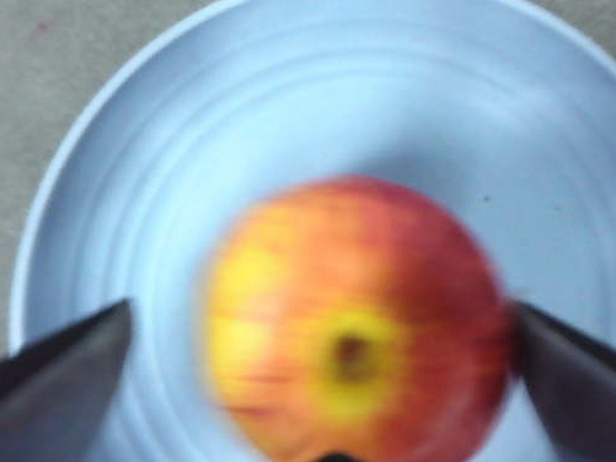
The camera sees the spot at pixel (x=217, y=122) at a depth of 17.7 cm.
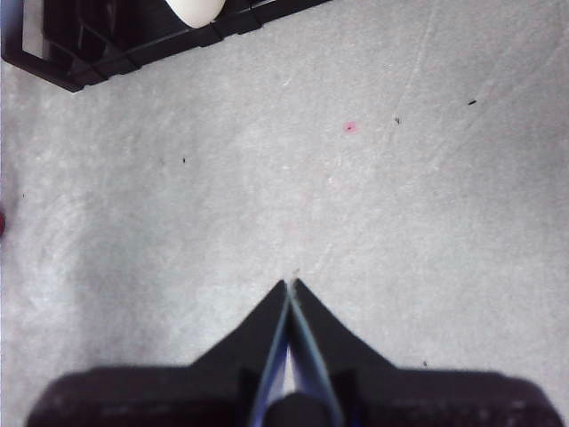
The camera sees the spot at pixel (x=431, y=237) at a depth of 29.6 cm.
